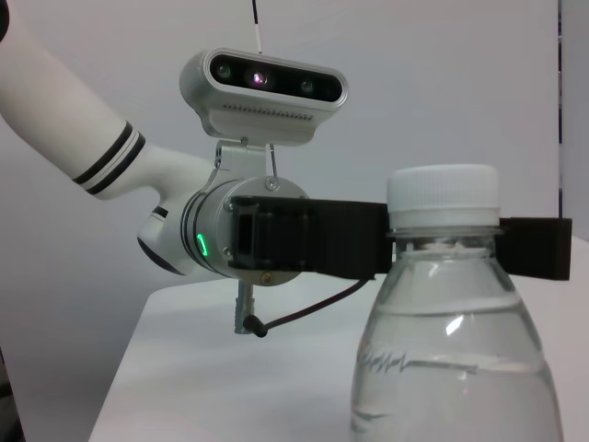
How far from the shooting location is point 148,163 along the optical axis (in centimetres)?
36.5

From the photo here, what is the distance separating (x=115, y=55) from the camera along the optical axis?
27.79 inches

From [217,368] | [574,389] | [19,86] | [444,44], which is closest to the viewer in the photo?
[19,86]

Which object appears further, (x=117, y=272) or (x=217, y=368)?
(x=117, y=272)

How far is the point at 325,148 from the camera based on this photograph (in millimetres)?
759

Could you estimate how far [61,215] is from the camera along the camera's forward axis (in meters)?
0.736

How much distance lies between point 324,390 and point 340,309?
0.172 meters

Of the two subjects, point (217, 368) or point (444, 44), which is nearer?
point (217, 368)

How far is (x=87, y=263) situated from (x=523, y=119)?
0.622 m

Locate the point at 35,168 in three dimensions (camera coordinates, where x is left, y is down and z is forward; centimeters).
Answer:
(33.8, -6.8, 71.8)

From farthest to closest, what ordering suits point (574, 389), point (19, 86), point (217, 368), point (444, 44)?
point (444, 44)
point (217, 368)
point (574, 389)
point (19, 86)

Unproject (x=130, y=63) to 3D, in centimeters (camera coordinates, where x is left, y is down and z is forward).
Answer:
(21.5, -20.1, 71.0)

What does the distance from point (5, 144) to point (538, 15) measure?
0.702 m

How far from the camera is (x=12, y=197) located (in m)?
0.723

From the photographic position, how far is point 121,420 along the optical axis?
0.459 metres

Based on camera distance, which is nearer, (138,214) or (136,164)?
(136,164)

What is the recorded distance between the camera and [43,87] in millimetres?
344

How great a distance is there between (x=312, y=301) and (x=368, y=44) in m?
0.341

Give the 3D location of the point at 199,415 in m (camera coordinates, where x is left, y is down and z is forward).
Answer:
(0.082, 0.156, 0.452)

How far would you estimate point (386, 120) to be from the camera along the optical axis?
75.6 centimetres

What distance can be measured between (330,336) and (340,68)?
1.182 ft

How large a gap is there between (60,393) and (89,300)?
0.147 metres

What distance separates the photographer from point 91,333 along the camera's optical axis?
781 mm
